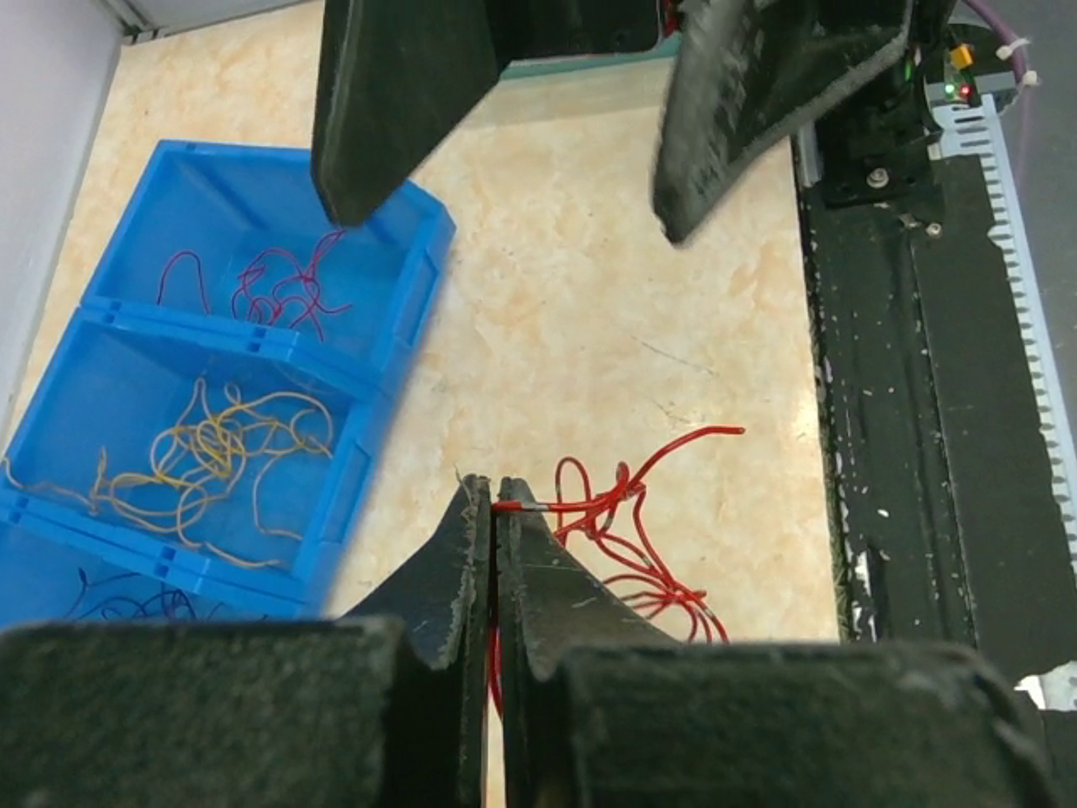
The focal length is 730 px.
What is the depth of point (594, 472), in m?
0.503
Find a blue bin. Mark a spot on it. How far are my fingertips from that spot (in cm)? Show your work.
Where the fingertips would meet: at (496, 498), depth ≈ 14.9 cm
Blue bin: at (224, 206), depth ≈ 63.4 cm
Ahead = object depth − fingertip depth = 63.4 − 14.9 = 48.5 cm
Right of the fingertips ≈ -23.8 cm
Down from the fingertips ≈ -19.2 cm
Distance = √(ahead² + right² + down²) = √(48.5² + (-23.8)² + (-19.2)²) = 57.3 cm
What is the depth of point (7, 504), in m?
0.499
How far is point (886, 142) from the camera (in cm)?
50.3
